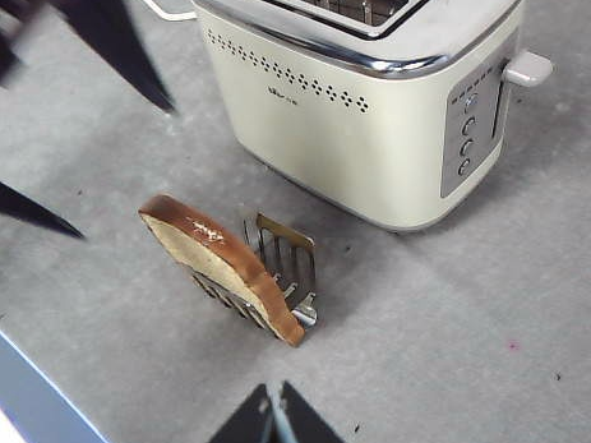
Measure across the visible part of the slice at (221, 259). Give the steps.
Physical size ≈ 12.7 cm
Edge pixels: (146, 203), (292, 313)
Apparent size = √((292 − 146)² + (313 − 203)²) = 183 px
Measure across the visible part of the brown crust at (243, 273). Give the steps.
Physical size ≈ 13.7 cm
Edge pixels: (154, 197), (297, 319)
Apparent size = √((297 − 154)² + (319 − 197)²) = 188 px
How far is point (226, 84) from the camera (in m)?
0.507
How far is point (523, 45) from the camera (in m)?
0.606
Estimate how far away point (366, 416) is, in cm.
42.2
